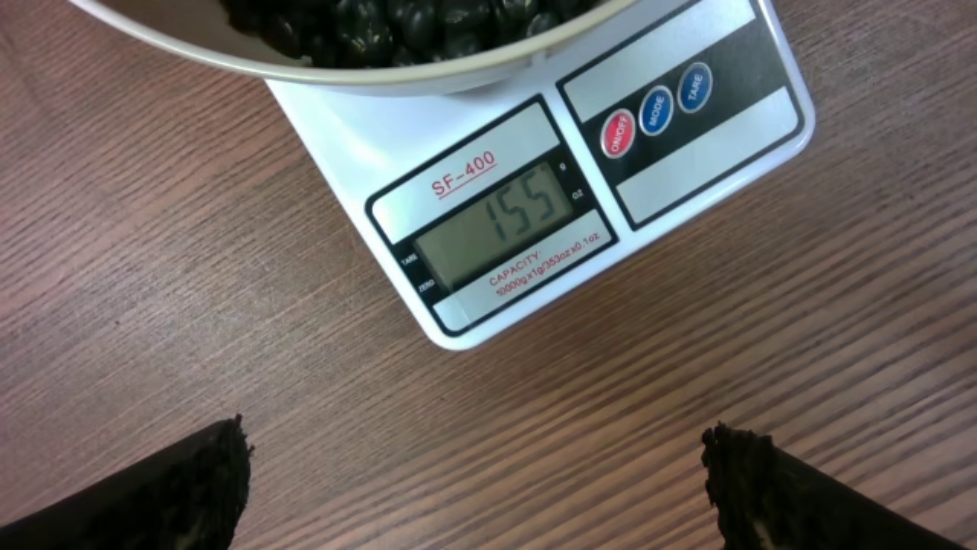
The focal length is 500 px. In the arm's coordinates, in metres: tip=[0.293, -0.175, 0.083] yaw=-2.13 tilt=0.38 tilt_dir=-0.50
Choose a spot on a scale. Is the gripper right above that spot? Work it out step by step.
Scale: at (507, 182)
Spot straight below the gripper: (492, 345)
Offset right in the image ≈ 0.004 m
Offset up in the image ≈ 0.059 m
Image right, in the arm's axes = (cos(yaw), sin(yaw)) = (cos(-2.13), sin(-2.13)) = (-0.531, -0.848)
Image up, in the arm's axes = (-sin(yaw), cos(yaw)) = (0.848, -0.531)
Move = offset right * image right + offset up * image up = 0.004 * (-0.531, -0.848) + 0.059 * (0.848, -0.531) = (0.048, -0.035) m
Target = tip + move = (0.293, -0.175) + (0.048, -0.035) = (0.341, -0.210) m
Distance to move = sqrt(0.048^2 + (-0.035)^2) = 0.059 m
Lined up (within 0.02 m)? 0.059 >= 0.02, so no
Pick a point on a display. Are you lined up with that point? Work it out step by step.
Display: at (483, 234)
Spot straight below the gripper: (492, 345)
Offset right in the image ≈ -0.003 m
Offset up in the image ≈ 0.042 m
Image right, in the arm's axes = (cos(yaw), sin(yaw)) = (cos(-2.13), sin(-2.13)) = (-0.531, -0.848)
Image up, in the arm's axes = (-sin(yaw), cos(yaw)) = (0.848, -0.531)
Move = offset right * image right + offset up * image up = -0.003 * (-0.531, -0.848) + 0.042 * (0.848, -0.531) = (0.037, -0.020) m
Target = tip + move = (0.293, -0.175) + (0.037, -0.020) = (0.330, -0.195) m
Distance to move = sqrt(0.037^2 + (-0.020)^2) = 0.042 m
Lined up (within 0.02 m)? 0.042 >= 0.02, so no
